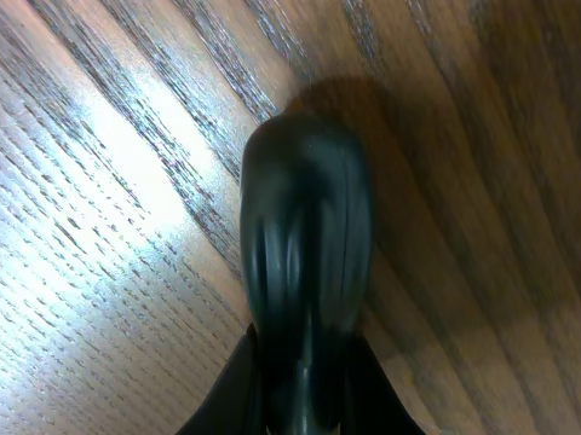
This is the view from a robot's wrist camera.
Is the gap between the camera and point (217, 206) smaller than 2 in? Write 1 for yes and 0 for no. 0
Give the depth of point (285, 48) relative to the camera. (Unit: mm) 68 mm
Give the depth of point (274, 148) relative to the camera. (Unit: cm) 6.8 cm
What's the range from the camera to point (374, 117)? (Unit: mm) 72 mm
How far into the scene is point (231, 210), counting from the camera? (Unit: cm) 8.3 cm
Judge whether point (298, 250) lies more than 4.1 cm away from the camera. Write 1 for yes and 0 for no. 1
